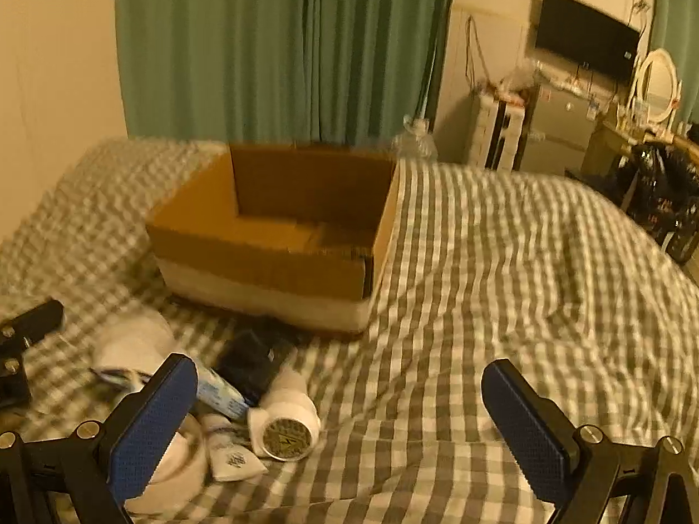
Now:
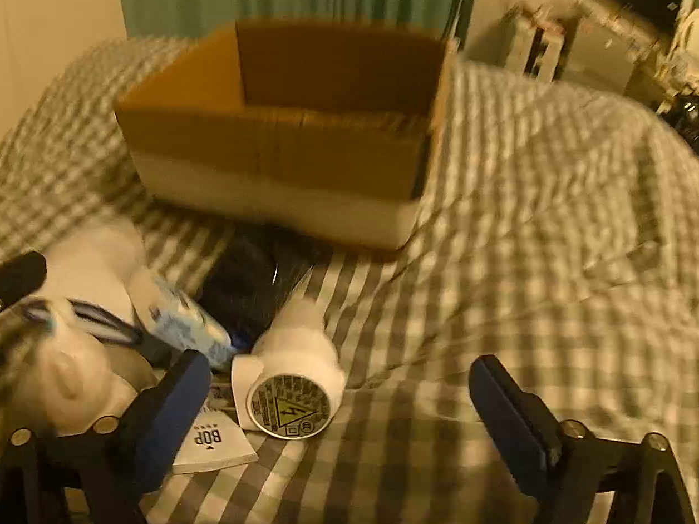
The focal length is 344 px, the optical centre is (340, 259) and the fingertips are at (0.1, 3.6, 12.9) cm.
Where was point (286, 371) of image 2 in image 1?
[282, 416]
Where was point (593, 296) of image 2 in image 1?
[506, 353]
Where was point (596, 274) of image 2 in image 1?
[511, 337]
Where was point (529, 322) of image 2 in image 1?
[450, 376]
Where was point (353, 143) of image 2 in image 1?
[321, 266]
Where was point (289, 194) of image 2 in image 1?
[278, 297]
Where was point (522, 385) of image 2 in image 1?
[441, 416]
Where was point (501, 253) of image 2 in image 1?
[436, 329]
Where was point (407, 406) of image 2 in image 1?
[360, 434]
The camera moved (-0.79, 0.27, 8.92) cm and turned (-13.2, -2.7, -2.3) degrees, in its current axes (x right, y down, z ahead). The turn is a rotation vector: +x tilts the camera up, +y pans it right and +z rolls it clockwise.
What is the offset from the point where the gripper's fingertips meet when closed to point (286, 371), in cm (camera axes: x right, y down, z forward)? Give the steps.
In image 1: (282, 416)
Lens distortion: too large to triangulate
Depth by eye ≈ 14.3 cm
Right of the camera ≈ -2.4 cm
Down from the camera ≈ 4.9 cm
Offset = (right, down, depth) - fingertips = (-2.4, 4.9, 14.3) - (0.1, 3.6, 12.9) = (-2.5, 1.3, 1.4) cm
Between the fingers? maybe
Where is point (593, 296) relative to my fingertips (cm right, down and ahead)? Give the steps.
In image 1: (506, 353)
Lens distortion: too large to triangulate
Depth by eye ≈ 16.1 cm
Right of the camera ≈ 14.9 cm
Down from the camera ≈ 2.1 cm
Offset = (right, down, depth) - fingertips = (14.9, 2.1, 16.1) - (0.1, 3.6, 12.9) = (14.8, -1.5, 3.2) cm
Between the fingers? no
